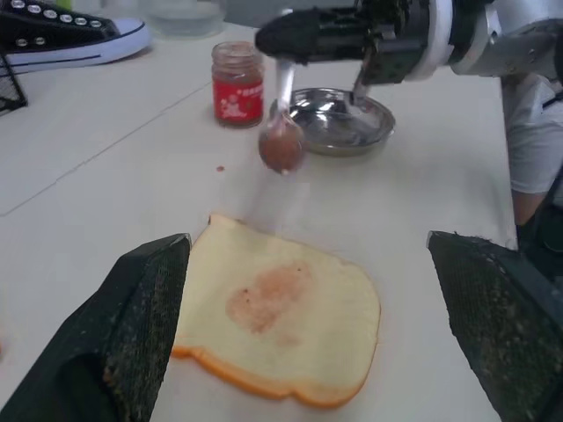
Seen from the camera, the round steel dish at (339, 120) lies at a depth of four hundred twenty-two millimetres.
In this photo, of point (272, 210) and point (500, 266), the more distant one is point (272, 210).
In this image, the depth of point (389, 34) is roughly two hundred twenty-five millimetres.
